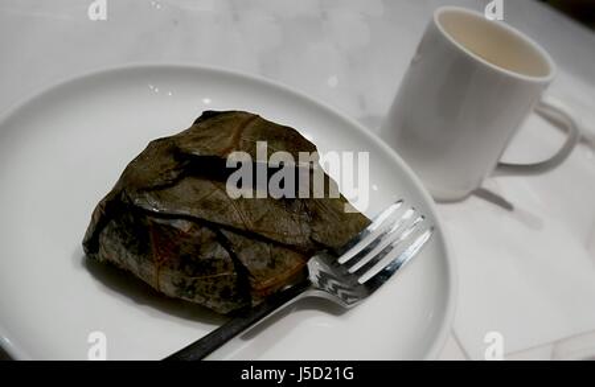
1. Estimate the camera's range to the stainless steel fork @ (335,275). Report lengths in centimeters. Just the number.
37.0
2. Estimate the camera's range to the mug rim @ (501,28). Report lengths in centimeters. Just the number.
48.1
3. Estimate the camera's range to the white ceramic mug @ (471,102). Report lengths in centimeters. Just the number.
43.9
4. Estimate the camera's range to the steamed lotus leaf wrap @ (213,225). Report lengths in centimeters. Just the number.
35.2
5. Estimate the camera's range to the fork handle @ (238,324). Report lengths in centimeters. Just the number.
34.0
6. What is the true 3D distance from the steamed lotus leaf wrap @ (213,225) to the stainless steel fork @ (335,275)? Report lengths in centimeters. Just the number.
5.8
